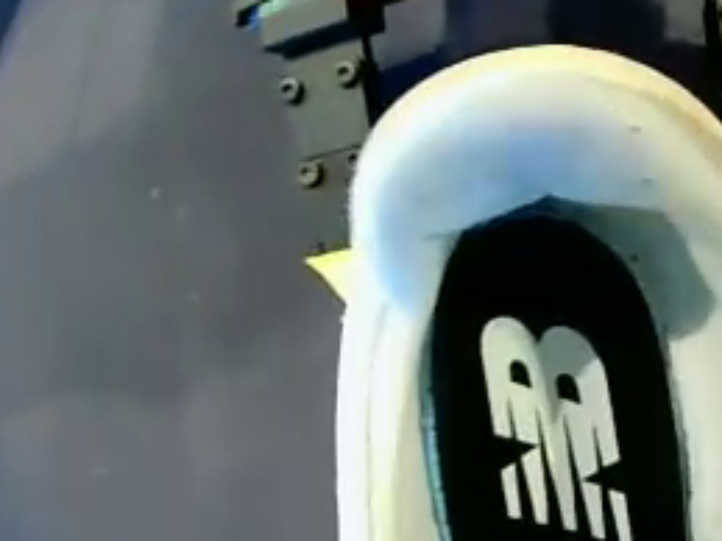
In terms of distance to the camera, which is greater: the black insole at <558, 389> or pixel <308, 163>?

Pixel <308, 163>.

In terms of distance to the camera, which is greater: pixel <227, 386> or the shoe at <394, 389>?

Pixel <227, 386>.

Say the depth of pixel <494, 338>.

10.8 centimeters.

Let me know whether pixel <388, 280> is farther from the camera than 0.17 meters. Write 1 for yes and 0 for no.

0

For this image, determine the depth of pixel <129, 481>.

22.9 centimeters.

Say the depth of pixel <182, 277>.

22.5 centimeters.

